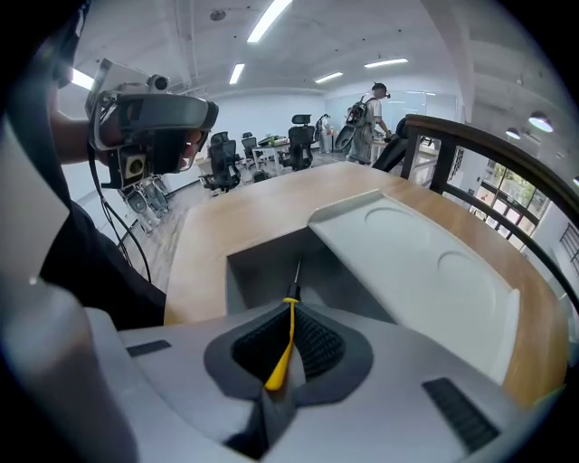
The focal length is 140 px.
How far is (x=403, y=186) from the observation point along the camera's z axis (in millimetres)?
388

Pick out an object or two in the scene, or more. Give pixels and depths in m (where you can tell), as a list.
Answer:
- yellow handle (283, 353)
- thin dark shaft (295, 274): 0.192 m
- black railing (488, 150)

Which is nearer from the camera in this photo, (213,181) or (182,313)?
(182,313)

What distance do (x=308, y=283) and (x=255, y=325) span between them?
119 millimetres

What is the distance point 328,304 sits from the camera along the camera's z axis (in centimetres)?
15.1

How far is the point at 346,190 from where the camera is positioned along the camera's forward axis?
394 millimetres

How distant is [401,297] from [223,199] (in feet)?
1.776

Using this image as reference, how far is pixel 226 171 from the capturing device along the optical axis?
1.761 m

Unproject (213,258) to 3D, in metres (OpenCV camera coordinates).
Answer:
(-0.156, 0.046, 0.245)

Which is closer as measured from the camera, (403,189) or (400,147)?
(403,189)

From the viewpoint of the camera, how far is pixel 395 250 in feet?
0.395

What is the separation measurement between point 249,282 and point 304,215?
0.193m

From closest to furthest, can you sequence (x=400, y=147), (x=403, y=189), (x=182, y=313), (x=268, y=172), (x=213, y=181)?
(x=182, y=313) < (x=403, y=189) < (x=400, y=147) < (x=213, y=181) < (x=268, y=172)

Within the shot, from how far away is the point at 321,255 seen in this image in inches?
8.23

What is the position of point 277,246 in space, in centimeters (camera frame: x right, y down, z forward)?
(-2.0, 1.6, 18.0)

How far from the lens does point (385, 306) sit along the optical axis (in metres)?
0.087

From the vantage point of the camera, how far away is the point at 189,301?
0.175 metres

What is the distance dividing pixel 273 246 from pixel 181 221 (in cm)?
282.2
